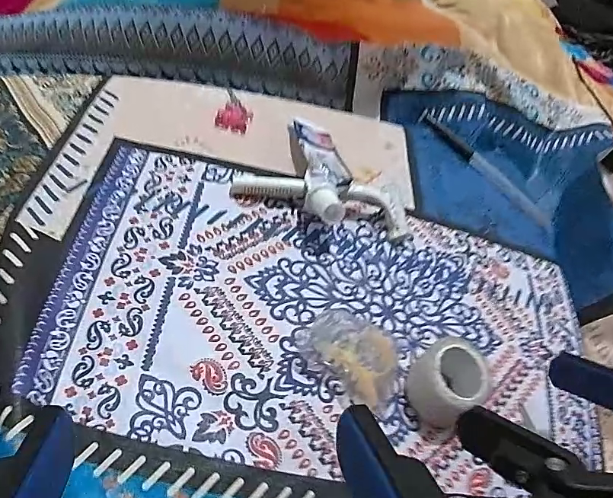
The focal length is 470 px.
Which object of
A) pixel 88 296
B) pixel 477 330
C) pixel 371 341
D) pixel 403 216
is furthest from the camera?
pixel 403 216

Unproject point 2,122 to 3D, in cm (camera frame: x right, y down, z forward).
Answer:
(-19.4, -8.9, 25.4)

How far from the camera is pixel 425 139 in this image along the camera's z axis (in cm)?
34.9

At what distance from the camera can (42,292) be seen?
0.617 feet

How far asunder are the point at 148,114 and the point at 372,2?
0.863ft

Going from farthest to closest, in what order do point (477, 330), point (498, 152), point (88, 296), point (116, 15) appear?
point (498, 152) → point (116, 15) → point (477, 330) → point (88, 296)

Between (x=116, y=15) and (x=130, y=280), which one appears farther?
(x=116, y=15)

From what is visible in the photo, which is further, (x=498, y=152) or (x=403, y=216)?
(x=498, y=152)

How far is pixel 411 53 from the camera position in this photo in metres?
0.40

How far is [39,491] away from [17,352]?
4.60 inches

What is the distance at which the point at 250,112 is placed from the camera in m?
0.31

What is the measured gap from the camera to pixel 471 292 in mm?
265

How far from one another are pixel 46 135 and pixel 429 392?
0.26 meters

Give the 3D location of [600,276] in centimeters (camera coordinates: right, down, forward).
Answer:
(22.9, 1.4, 30.9)

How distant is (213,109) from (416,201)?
146 millimetres

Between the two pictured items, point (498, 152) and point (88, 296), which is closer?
point (88, 296)

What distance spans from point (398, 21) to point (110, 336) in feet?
1.26

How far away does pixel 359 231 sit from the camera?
266 millimetres

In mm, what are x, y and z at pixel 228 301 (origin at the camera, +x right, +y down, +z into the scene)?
(-36, 24, 215)

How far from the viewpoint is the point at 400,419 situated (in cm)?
20.3

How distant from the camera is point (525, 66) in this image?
55.6 cm

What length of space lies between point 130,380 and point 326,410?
3.34 inches

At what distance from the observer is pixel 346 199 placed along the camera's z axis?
0.26 m
